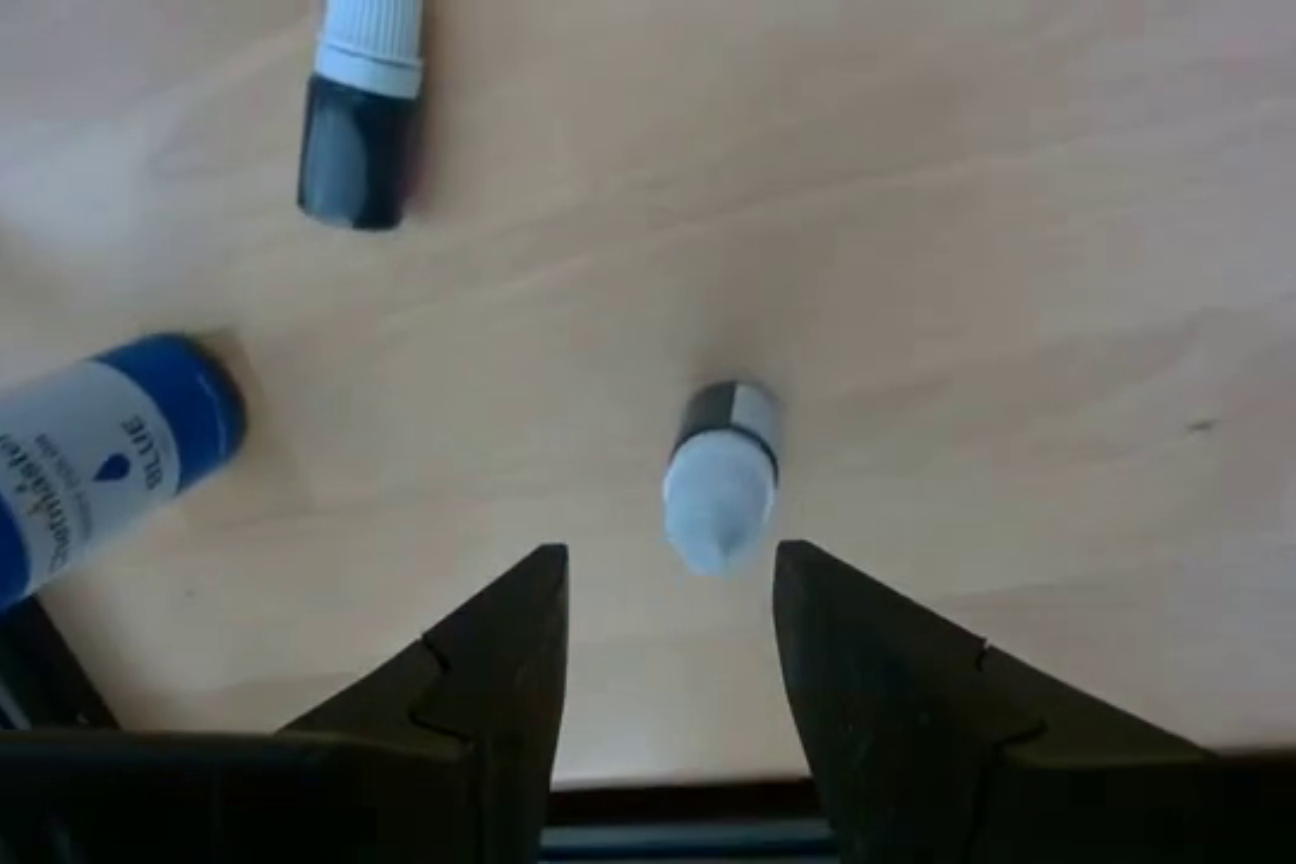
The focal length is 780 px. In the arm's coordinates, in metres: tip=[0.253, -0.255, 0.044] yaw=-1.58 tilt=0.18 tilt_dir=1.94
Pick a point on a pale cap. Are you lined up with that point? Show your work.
Pale cap: at (726, 469)
Going straight down, the gripper lands at: (662, 479)
Offset right in the image ≈ 0.011 m
Offset up in the image ≈ 0.003 m
Image right, in the arm's axes = (cos(yaw), sin(yaw)) = (cos(-1.58), sin(-1.58)) = (-0.009, -1.000)
Image up, in the arm's axes = (-sin(yaw), cos(yaw)) = (1.000, -0.009)
Move = offset right × image right + offset up × image up = 0.011 × (-0.009, -1.000) + 0.003 × (1.000, -0.009) = (0.003, -0.011) m
Goal = tip + move = (0.253, -0.255) + (0.003, -0.011) = (0.256, -0.266) m
Length of the move = √(0.003² + (-0.011)²) = 0.011 m
Lined up (within 0.02 m)? 0.011 < 0.02, so yes
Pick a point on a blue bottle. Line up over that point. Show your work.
Blue bottle: at (42, 495)
Going straight down, the gripper lands at: (662, 479)
Offset right in the image ≈ -0.101 m
Offset up in the image ≈ 0.001 m
Image right, in the arm's axes = (cos(yaw), sin(yaw)) = (cos(-1.58), sin(-1.58)) = (-0.009, -1.000)
Image up, in the arm's axes = (-sin(yaw), cos(yaw)) = (1.000, -0.009)
Move = offset right × image right + offset up × image up = -0.101 × (-0.009, -1.000) + 0.001 × (1.000, -0.009) = (0.002, 0.101) m
Goal = tip + move = (0.253, -0.255) + (0.002, 0.101) = (0.255, -0.154) m
Length of the move = √(0.002² + 0.101²) = 0.101 m
Lined up already (within 0.02 m)? 0.101 ≥ 0.02, so no
